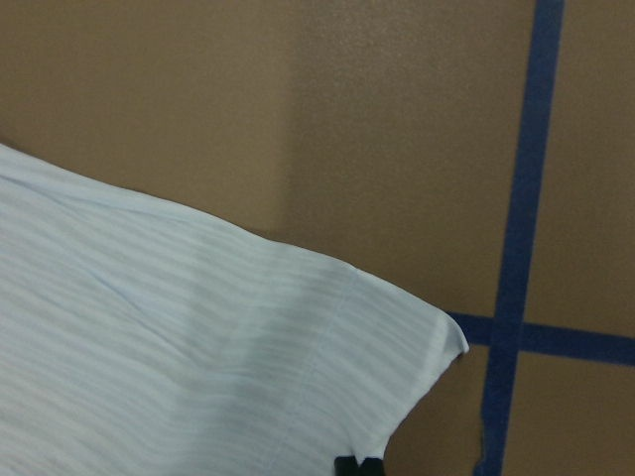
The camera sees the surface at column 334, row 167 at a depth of 0.163 m.
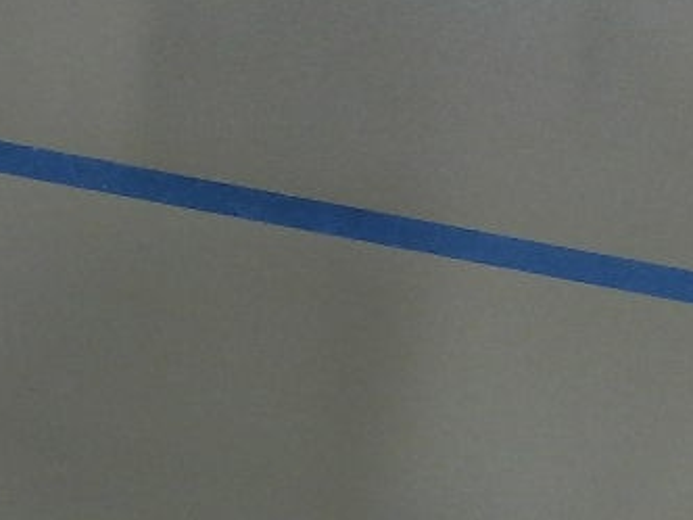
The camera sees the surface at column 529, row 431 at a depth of 0.307 m.
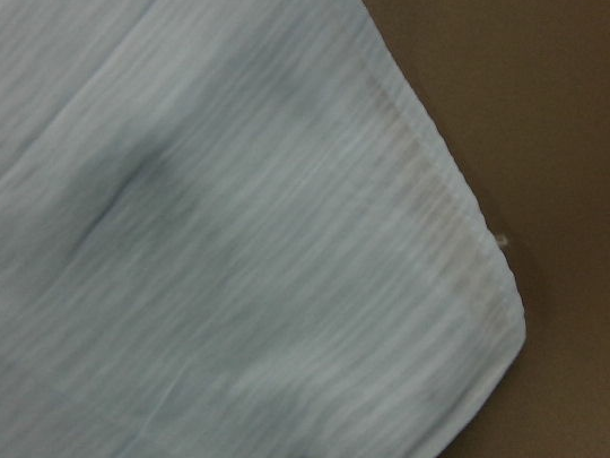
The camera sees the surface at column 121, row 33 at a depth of 0.154 m.
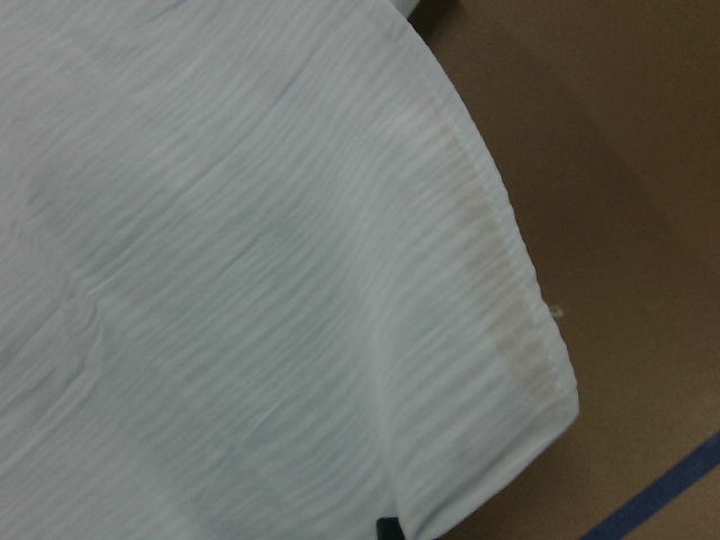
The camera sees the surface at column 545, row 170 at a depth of 0.200 m.
